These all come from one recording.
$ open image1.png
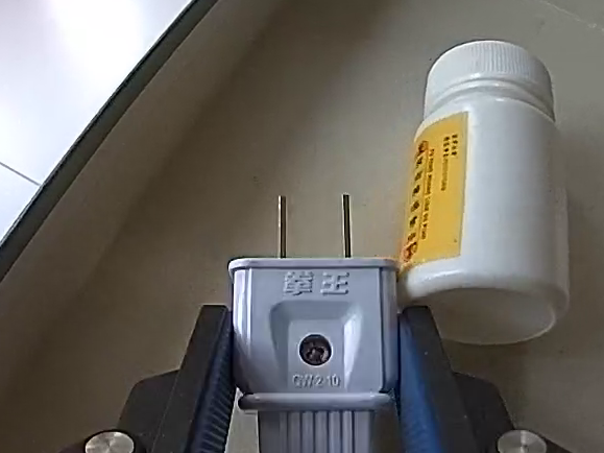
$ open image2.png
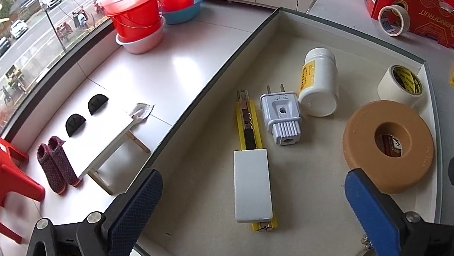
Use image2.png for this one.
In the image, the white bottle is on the right.
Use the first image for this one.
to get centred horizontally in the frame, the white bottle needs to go left.
